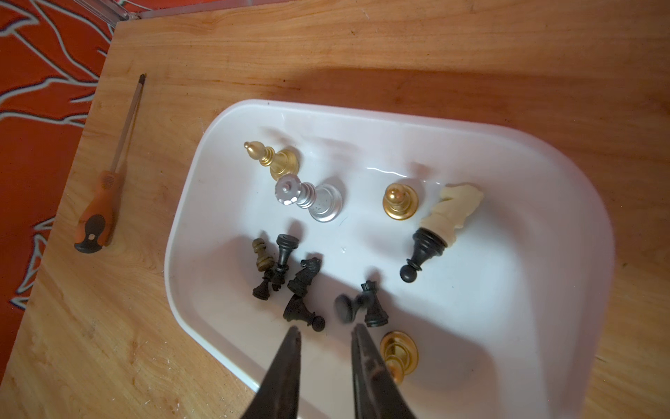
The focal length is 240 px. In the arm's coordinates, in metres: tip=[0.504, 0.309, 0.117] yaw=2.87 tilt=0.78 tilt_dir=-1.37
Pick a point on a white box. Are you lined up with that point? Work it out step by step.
White box: at (507, 290)
Spot straight below the gripper: (377, 304)
Error right in the picture ≈ 0.080 m
Error up in the picture ≈ 0.013 m
Picture right, in the arm's axes = (cos(yaw), sin(yaw)) = (cos(2.87), sin(2.87)) = (-0.963, 0.268)
Picture up, in the arm's axes = (-sin(yaw), cos(yaw)) = (-0.268, -0.963)
Move = error right × picture right + error up × picture up = 0.080 × (-0.963, 0.268) + 0.013 × (-0.268, -0.963) = (-0.081, 0.009) m
New position = tip + move = (0.504, 0.309) + (-0.081, 0.009) = (0.423, 0.318) m
Length of the move = √((-0.081)² + 0.009²) = 0.081 m
Lined up (within 0.02 m)? 0.081 ≥ 0.02, so no
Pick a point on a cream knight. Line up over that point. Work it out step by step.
Cream knight: at (453, 212)
Spot straight below the gripper: (377, 304)
Error right in the picture ≈ 0.055 m
Error up in the picture ≈ 0.058 m
Picture right, in the arm's axes = (cos(yaw), sin(yaw)) = (cos(2.87), sin(2.87)) = (-0.963, 0.268)
Picture up, in the arm's axes = (-sin(yaw), cos(yaw)) = (-0.268, -0.963)
Move = error right × picture right + error up × picture up = 0.055 × (-0.963, 0.268) + 0.058 × (-0.268, -0.963) = (-0.069, -0.041) m
New position = tip + move = (0.504, 0.309) + (-0.069, -0.041) = (0.435, 0.268) m
Length of the move = √((-0.069)² + (-0.041)²) = 0.080 m
Lined up before moving (within 0.02 m)? 0.080 ≥ 0.02, so no
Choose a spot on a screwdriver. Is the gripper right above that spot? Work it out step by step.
Screwdriver: at (104, 188)
Spot straight below the gripper: (377, 304)
Error right in the picture ≈ -0.388 m
Error up in the picture ≈ 0.120 m
Picture right, in the arm's axes = (cos(yaw), sin(yaw)) = (cos(2.87), sin(2.87)) = (-0.963, 0.268)
Picture up, in the arm's axes = (-sin(yaw), cos(yaw)) = (-0.268, -0.963)
Move = error right × picture right + error up × picture up = -0.388 × (-0.963, 0.268) + 0.120 × (-0.268, -0.963) = (0.341, -0.220) m
New position = tip + move = (0.504, 0.309) + (0.341, -0.220) = (0.845, 0.089) m
Length of the move = √(0.341² + (-0.220)²) = 0.406 m
Lined up (within 0.02 m)? 0.406 ≥ 0.02, so no
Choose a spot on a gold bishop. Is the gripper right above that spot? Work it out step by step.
Gold bishop: at (275, 159)
Spot straight below the gripper: (377, 304)
Error right in the picture ≈ -0.079 m
Error up in the picture ≈ 0.110 m
Picture right, in the arm's axes = (cos(yaw), sin(yaw)) = (cos(2.87), sin(2.87)) = (-0.963, 0.268)
Picture up, in the arm's axes = (-sin(yaw), cos(yaw)) = (-0.268, -0.963)
Move = error right × picture right + error up × picture up = -0.079 × (-0.963, 0.268) + 0.110 × (-0.268, -0.963) = (0.047, -0.127) m
New position = tip + move = (0.504, 0.309) + (0.047, -0.127) = (0.551, 0.182) m
Length of the move = √(0.047² + (-0.127)²) = 0.135 m
Lined up (within 0.02 m)? 0.135 ≥ 0.02, so no
